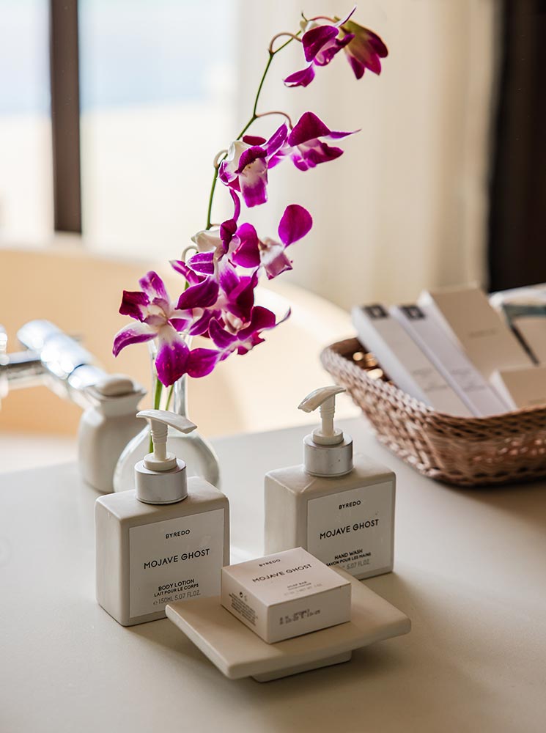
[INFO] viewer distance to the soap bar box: 33.0 in
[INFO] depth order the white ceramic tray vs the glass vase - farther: the glass vase
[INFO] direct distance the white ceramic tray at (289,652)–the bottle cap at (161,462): 5.5 in
